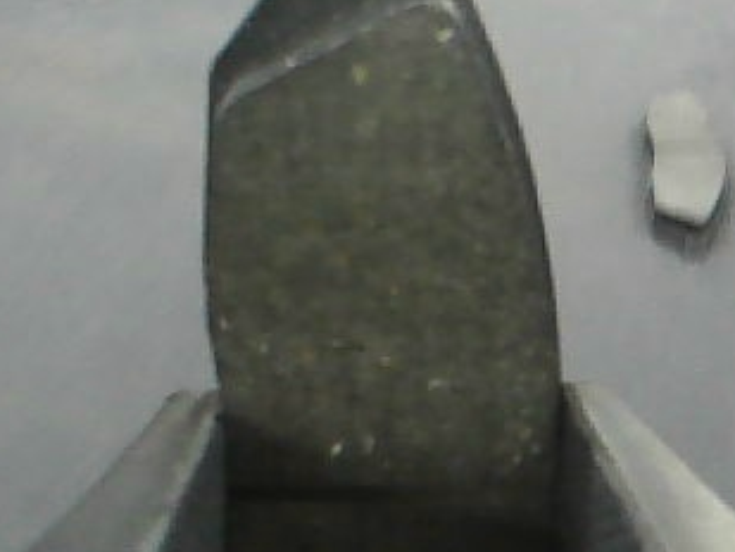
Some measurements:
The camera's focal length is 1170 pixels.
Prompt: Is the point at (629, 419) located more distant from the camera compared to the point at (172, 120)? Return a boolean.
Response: False

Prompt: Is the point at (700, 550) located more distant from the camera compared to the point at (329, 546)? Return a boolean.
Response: False

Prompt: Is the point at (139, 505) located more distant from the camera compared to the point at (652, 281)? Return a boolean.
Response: False

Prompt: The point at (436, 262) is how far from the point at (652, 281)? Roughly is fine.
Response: 402 mm

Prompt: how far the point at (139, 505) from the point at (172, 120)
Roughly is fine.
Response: 546 mm

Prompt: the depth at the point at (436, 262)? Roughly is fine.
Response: 115 mm

